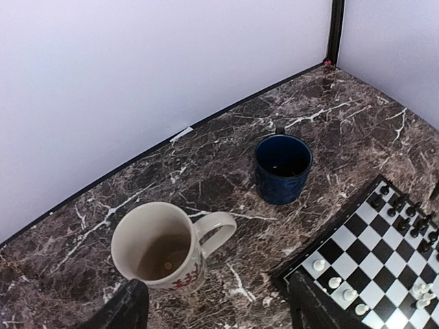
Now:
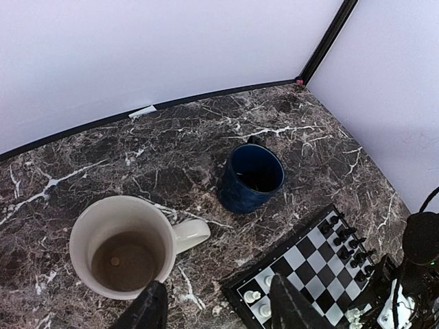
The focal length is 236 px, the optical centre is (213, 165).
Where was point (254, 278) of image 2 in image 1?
[301, 264]
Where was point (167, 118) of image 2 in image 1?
[202, 134]
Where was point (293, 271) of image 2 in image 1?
[344, 251]
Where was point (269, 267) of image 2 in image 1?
[316, 251]
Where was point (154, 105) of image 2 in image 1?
[191, 126]
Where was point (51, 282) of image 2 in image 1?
[116, 291]
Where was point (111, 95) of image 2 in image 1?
[148, 127]
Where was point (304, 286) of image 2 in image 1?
[358, 265]
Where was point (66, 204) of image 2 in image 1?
hidden
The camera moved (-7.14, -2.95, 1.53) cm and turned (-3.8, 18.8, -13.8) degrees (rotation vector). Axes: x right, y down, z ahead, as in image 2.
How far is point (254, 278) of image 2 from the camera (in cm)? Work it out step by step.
Same point in image 1: (301, 264)
Lens distortion: too large to triangulate
Estimated depth ≈ 31.0 cm
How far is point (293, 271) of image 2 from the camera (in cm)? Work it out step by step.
Same point in image 1: (344, 251)
Lens distortion: too large to triangulate
Estimated depth ≈ 33.0 cm
